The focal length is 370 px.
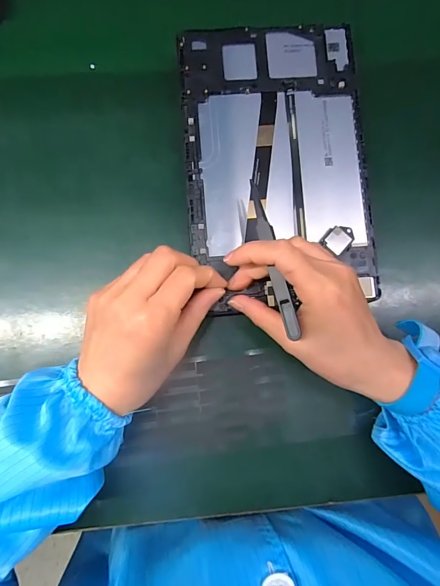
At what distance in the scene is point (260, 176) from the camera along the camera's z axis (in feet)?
1.00

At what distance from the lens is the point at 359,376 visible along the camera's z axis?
0.817 feet

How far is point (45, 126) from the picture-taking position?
32.5 cm

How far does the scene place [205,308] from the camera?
26.9 centimetres

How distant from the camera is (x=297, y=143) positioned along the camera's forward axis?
0.31 meters

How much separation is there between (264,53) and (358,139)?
0.11 m

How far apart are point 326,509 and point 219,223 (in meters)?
0.25

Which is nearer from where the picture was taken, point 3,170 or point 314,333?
point 314,333

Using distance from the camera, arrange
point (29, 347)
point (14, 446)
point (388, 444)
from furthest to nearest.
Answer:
point (29, 347), point (388, 444), point (14, 446)

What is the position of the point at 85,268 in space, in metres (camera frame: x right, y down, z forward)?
(-0.117, -0.021, 0.319)

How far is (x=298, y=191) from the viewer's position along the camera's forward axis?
0.996 ft

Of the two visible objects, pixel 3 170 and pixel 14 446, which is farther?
pixel 3 170

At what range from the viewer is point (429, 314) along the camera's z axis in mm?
327

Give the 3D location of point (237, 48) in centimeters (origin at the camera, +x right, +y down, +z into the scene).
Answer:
(1.5, -21.0, 31.4)

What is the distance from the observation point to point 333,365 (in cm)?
24.9

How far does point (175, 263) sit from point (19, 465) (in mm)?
154

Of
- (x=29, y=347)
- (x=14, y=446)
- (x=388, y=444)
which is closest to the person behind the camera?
(x=14, y=446)

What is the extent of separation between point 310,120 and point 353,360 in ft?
0.67

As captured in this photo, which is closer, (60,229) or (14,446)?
(14,446)

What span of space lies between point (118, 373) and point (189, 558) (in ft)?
0.44

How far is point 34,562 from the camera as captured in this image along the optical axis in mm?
493

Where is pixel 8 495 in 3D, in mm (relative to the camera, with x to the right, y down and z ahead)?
(-122, 116, 210)

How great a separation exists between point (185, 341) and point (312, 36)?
284 millimetres
